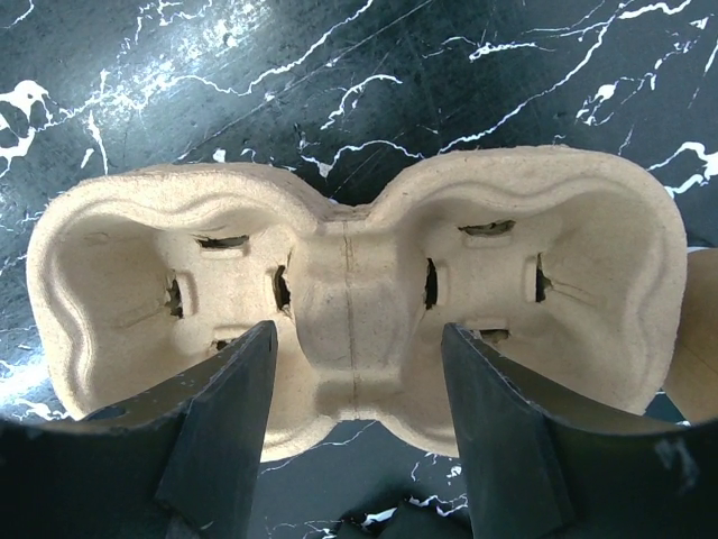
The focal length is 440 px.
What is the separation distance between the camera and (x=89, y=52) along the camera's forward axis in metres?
0.192

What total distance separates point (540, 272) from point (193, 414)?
0.484 ft

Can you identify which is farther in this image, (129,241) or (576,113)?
(576,113)

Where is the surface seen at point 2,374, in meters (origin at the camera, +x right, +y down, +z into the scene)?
(-0.207, 0.057, 0.249)

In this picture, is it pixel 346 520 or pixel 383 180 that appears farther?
pixel 346 520

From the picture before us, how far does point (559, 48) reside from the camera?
18.3cm

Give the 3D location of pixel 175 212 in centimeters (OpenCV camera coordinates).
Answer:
(-5.8, -1.9, 13.5)

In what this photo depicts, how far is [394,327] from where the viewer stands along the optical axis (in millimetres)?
143

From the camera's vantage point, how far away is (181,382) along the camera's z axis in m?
0.093

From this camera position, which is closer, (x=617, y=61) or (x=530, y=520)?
(x=530, y=520)

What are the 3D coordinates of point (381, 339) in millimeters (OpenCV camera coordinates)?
(6, 21, 144)

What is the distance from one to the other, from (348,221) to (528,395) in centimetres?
7.4

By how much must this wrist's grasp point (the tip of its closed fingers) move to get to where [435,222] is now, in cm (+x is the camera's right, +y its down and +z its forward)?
(2.9, -3.8, 1.4)

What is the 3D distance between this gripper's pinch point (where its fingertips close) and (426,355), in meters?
0.045

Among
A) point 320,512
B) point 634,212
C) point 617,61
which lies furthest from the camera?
point 320,512

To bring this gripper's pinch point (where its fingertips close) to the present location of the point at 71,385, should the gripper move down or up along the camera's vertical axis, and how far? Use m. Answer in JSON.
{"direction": "down", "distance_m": 0.020}

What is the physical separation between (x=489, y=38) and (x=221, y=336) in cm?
17.0

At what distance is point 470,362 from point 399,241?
0.049 metres

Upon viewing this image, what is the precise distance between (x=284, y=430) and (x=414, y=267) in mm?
74

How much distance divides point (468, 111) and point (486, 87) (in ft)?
0.040

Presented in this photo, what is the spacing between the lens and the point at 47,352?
0.490 feet

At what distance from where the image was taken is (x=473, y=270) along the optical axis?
0.588 feet

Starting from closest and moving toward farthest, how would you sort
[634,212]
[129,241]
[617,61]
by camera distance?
[634,212]
[129,241]
[617,61]

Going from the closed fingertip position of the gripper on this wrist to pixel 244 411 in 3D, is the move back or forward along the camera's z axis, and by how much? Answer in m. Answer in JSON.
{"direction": "back", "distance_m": 0.043}

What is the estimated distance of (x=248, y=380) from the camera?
4.36 inches

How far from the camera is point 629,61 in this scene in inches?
7.20

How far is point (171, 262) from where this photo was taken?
17.9 centimetres
